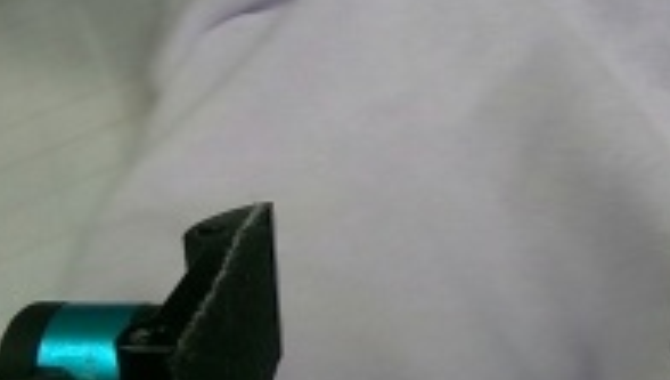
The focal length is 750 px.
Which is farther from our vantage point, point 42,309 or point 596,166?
point 596,166

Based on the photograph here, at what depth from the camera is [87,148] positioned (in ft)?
0.870

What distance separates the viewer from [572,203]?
0.717 ft

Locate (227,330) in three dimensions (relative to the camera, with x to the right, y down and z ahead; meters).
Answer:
(-0.012, 0.016, 0.083)

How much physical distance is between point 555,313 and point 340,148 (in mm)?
90

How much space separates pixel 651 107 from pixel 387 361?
123mm

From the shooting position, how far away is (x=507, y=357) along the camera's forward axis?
19.1cm

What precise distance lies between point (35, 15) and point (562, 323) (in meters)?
0.246

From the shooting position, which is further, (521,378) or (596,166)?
(596,166)

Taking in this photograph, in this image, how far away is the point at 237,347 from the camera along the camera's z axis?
8.6cm

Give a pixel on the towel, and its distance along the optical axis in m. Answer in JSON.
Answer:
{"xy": [534, 128], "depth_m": 0.240}

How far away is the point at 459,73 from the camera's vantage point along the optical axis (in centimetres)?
26.1

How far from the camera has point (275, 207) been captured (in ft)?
0.775

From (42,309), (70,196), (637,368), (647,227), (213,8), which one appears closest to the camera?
(42,309)

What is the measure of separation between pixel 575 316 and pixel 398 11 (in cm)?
14.4

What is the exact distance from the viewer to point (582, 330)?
19.2 cm

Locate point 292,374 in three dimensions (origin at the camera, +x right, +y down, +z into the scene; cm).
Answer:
(-1.1, 4.9, 19.8)

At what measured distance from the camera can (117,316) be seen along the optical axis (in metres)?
0.079
